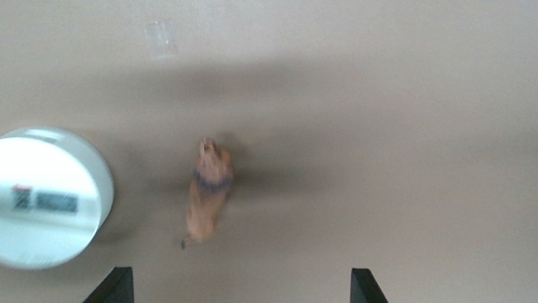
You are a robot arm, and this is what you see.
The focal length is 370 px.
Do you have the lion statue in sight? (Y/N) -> Y
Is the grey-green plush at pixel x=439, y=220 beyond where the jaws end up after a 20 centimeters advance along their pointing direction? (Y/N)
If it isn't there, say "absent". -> absent
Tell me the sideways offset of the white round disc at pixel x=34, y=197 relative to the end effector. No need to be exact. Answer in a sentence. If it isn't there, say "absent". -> The sideways correction needed to align the end effector with the white round disc at pixel x=34, y=197 is 18 centimeters left.
